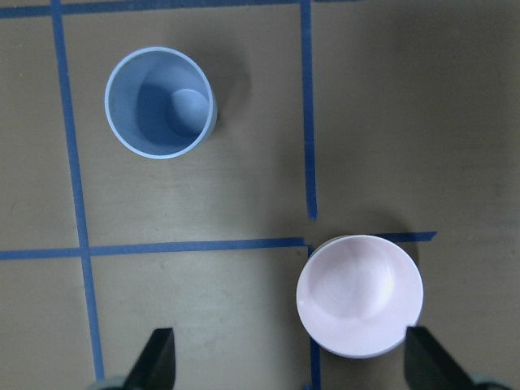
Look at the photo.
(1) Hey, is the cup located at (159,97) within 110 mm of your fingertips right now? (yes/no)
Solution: no
